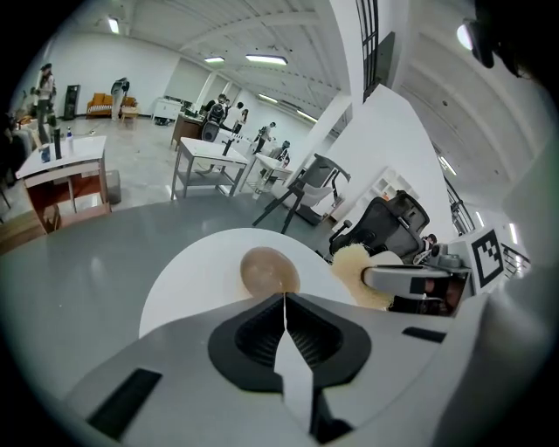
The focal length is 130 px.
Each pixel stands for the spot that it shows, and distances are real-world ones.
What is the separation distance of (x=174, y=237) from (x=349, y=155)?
3.457 m

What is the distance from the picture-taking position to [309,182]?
6.666 ft

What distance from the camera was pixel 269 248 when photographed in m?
0.260

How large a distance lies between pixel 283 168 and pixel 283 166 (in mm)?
52

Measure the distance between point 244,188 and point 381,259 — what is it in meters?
2.365

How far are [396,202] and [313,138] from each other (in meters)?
2.045

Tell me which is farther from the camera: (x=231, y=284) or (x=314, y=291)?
(x=314, y=291)

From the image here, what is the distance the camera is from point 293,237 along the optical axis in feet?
5.716

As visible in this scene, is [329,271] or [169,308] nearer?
[169,308]

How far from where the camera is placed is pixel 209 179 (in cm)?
139.5

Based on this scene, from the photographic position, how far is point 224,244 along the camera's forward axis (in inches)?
11.07

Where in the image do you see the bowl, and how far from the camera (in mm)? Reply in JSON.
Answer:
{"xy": [268, 271], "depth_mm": 260}

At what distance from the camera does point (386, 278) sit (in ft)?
0.402

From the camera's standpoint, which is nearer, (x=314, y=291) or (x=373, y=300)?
(x=373, y=300)

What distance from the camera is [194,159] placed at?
95.2cm

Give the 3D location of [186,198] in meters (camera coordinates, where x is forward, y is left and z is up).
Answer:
(1.163, 0.968, 0.277)

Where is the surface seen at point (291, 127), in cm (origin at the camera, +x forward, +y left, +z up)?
(476.7, -41.0, 409.7)

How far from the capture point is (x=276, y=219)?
72.69 inches
